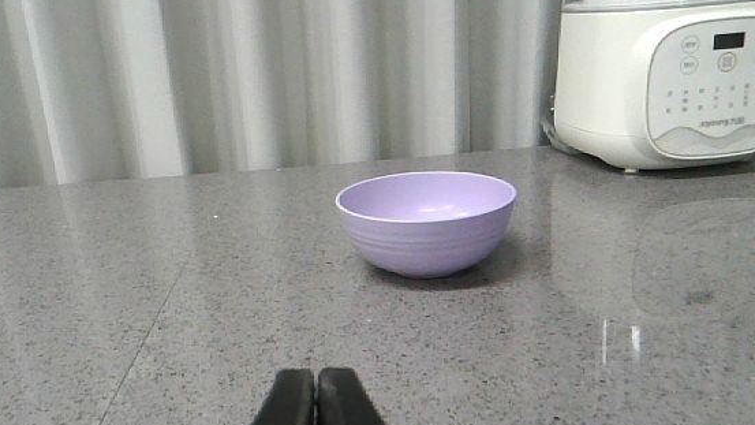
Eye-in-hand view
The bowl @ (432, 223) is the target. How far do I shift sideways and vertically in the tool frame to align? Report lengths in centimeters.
8.0 centimeters to the right, 7.6 centimeters down
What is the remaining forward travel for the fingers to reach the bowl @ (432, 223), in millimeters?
329 millimeters
